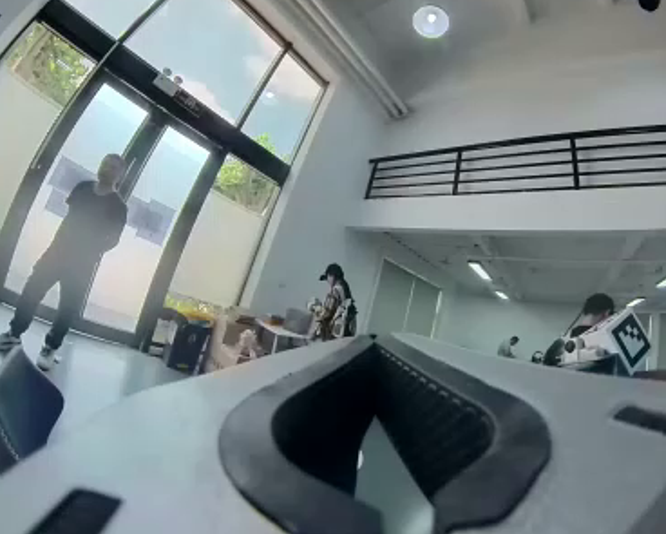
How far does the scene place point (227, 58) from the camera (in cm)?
280.9

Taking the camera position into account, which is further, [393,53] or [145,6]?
[393,53]

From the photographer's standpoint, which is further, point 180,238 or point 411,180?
point 411,180

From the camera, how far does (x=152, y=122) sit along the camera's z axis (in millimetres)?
2445

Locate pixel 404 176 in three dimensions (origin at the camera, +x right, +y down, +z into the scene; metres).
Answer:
(1.061, -1.331, 3.795)

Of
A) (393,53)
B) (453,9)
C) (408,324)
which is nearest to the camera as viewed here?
(453,9)

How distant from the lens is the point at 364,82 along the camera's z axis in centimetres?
387.2

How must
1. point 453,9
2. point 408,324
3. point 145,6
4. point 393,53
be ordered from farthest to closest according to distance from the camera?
point 408,324, point 393,53, point 453,9, point 145,6

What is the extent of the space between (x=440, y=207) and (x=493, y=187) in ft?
2.388

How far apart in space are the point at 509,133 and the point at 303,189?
292.7cm

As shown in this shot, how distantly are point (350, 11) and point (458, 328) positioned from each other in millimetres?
7442

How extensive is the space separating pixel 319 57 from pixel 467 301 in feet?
21.238

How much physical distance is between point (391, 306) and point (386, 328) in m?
0.435

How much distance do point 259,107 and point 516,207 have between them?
11.590ft

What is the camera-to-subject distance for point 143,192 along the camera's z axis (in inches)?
101.96

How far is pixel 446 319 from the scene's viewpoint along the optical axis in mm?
6918

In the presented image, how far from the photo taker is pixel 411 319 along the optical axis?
19.691 ft

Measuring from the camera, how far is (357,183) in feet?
14.087

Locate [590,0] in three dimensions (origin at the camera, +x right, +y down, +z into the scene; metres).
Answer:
(3.893, -3.798, 1.705)

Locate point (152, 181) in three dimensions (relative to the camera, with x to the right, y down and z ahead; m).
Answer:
(-1.974, -0.819, 2.625)

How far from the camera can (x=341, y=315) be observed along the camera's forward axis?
9.683ft

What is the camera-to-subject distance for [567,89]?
2.287 m

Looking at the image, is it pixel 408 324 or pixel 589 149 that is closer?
pixel 589 149
